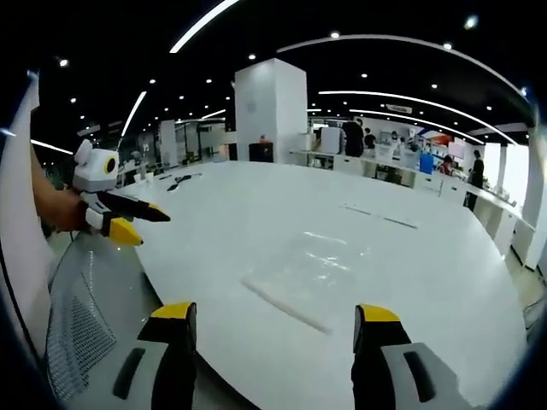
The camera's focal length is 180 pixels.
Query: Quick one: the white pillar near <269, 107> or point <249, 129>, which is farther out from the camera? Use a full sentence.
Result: Comparing how far point <249, 129> and the white pillar near <269, 107> are from the camera, the farther is point <249, 129>.
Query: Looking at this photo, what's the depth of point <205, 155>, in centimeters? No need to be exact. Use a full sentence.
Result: Relative to the camera, point <205, 155> sits at a depth of 540 centimeters.
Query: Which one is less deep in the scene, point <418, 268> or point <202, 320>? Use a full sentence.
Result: Of point <202, 320> and point <418, 268>, the one nearer the lens is point <202, 320>.
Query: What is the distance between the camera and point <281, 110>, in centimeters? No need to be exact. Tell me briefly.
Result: The z-distance from the camera to point <281, 110> is 258 centimeters.
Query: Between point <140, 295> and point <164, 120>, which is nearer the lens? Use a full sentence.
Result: In this photo, of point <164, 120> and point <140, 295>, the one closer to the camera is point <140, 295>.
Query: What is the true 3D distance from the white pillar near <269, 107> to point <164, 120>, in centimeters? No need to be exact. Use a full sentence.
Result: A straight line from the white pillar near <269, 107> to point <164, 120> would be 432 centimeters long.
